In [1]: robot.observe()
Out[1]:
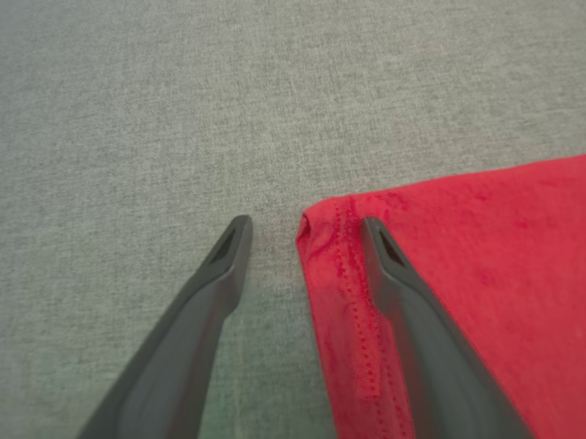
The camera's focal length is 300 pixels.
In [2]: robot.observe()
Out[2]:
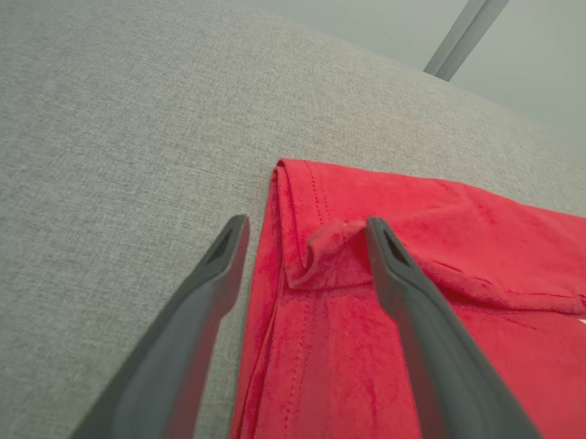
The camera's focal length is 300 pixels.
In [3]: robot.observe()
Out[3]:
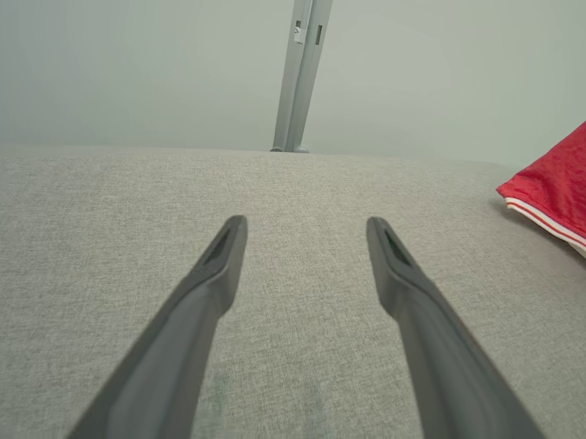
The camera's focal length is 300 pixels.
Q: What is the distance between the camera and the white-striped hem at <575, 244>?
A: About 0.310 metres from the camera.
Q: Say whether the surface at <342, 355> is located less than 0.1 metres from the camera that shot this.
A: no
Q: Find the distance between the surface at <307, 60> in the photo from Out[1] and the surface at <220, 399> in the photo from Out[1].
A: Best guess: 0.132 metres.
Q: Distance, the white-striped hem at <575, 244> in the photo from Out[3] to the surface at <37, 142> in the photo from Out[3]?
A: Estimated: 0.850 metres.
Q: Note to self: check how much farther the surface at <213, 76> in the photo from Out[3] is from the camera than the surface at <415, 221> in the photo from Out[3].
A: Roughly 0.272 metres.
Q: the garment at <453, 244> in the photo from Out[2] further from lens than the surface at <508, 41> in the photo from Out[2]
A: no
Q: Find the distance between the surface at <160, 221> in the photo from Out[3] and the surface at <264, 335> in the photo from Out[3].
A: Close to 0.123 metres.
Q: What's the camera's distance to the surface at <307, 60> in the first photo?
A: Around 0.127 metres.
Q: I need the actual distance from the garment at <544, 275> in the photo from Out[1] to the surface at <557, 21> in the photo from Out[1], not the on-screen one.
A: Close to 0.119 metres.
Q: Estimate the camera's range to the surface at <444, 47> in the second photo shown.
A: Roughly 0.609 metres.
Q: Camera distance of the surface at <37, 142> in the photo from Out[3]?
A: That's 0.551 metres.
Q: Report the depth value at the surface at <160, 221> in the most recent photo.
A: That's 0.232 metres.
